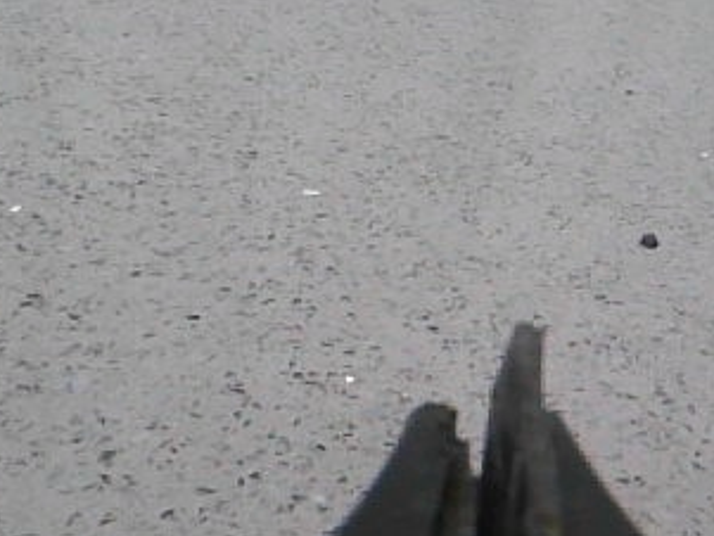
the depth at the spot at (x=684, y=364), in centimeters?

27.3 cm

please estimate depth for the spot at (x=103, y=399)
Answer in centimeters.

23.6 cm

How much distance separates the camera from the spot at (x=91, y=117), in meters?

0.347 m

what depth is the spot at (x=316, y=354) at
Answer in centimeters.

25.7 cm

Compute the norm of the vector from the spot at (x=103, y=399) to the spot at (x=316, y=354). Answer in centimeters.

4.6 cm

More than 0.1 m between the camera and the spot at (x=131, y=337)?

yes

